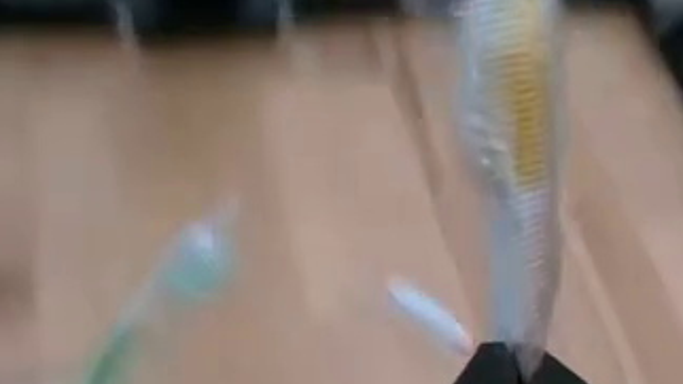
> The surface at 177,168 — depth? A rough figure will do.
~44 centimetres
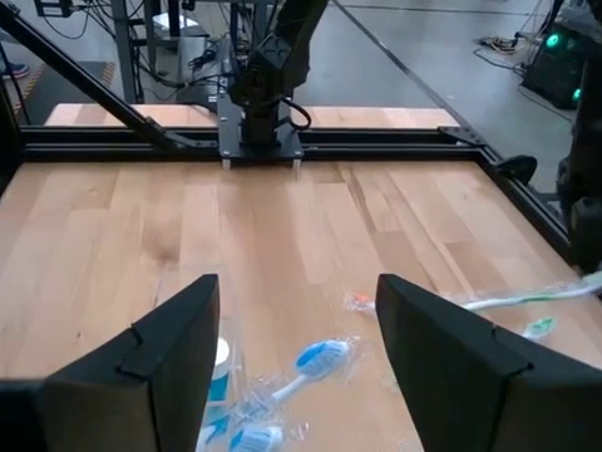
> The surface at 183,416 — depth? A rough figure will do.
~7 centimetres
